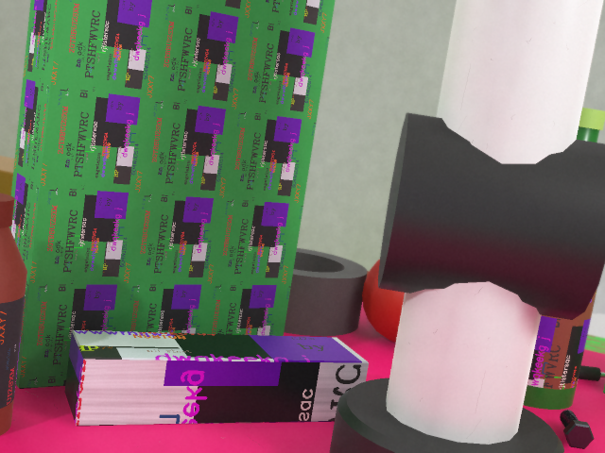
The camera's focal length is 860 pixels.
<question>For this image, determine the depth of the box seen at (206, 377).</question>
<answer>~474 millimeters</answer>
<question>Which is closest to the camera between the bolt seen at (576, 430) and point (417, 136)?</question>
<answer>Point (417, 136)</answer>
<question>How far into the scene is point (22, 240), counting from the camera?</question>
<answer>~495 millimeters</answer>
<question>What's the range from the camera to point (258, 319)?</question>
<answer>~566 millimeters</answer>
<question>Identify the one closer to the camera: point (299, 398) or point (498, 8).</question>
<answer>Point (498, 8)</answer>
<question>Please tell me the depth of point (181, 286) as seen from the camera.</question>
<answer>~531 millimeters</answer>
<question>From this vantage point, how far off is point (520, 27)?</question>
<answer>~388 millimeters</answer>
